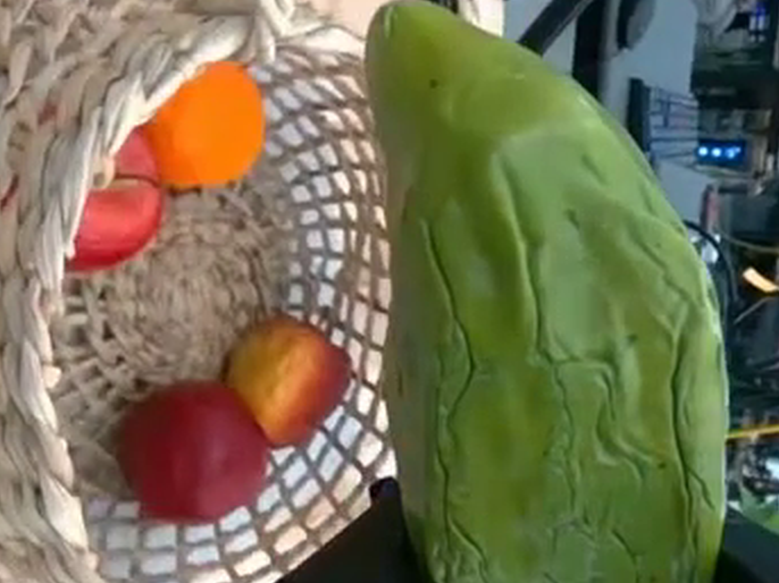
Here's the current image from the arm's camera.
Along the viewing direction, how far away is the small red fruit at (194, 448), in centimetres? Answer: 39.7 cm
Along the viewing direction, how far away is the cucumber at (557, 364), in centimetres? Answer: 7.4 cm
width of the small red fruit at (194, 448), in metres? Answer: 0.075 m
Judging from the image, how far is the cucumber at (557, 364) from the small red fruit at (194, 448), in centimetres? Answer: 36.5 cm
